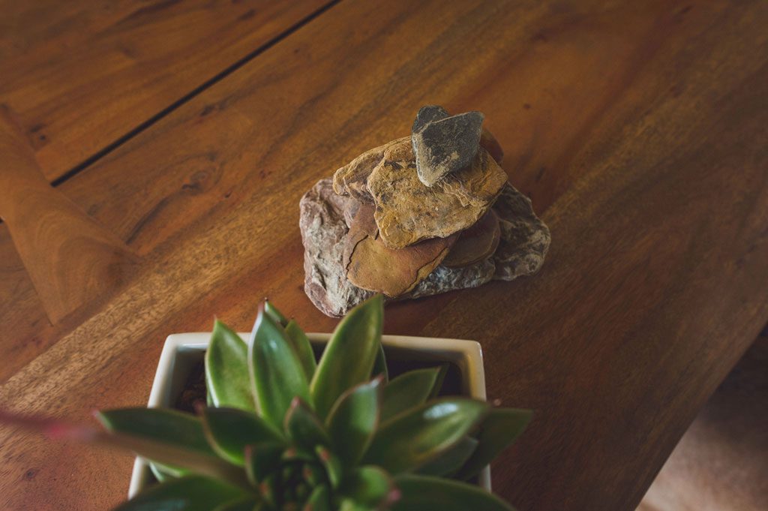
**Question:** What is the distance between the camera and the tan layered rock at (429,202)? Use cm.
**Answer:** approx. 39.9 centimetres

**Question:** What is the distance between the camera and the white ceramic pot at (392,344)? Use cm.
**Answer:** approx. 33.3 centimetres

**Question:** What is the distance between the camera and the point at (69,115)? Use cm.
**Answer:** approx. 50.8 centimetres

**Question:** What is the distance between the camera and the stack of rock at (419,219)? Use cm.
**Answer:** approx. 39.8 centimetres

